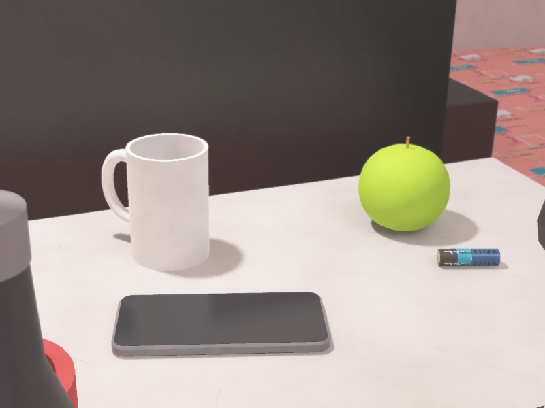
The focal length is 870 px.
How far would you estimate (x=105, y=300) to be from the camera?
655mm

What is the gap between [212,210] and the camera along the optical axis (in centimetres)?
81.1

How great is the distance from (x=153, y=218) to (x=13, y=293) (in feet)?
1.43

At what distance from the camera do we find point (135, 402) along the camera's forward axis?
54.1cm

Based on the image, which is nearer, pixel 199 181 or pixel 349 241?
pixel 199 181

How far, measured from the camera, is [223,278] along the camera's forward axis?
690 millimetres

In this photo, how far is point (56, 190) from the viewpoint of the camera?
35.72 inches

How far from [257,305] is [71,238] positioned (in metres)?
0.20

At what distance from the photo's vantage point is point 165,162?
0.66 meters

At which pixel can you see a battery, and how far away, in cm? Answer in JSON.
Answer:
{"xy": [468, 257], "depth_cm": 70.8}

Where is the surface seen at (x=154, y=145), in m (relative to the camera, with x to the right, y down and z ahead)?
(-0.098, -0.049, 0.719)

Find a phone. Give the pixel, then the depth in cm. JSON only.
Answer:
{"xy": [220, 324], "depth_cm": 61.1}

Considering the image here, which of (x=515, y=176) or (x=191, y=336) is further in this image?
(x=515, y=176)

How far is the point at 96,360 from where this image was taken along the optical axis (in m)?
0.58

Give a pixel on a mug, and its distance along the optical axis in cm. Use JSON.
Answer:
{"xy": [163, 199], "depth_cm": 67.5}

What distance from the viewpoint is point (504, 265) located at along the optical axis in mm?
719

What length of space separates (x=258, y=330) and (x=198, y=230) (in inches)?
4.98

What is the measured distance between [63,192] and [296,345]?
413mm

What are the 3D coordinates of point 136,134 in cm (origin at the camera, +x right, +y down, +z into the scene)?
(-14.4, -7.3, 91.7)

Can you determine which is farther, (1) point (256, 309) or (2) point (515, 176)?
(2) point (515, 176)
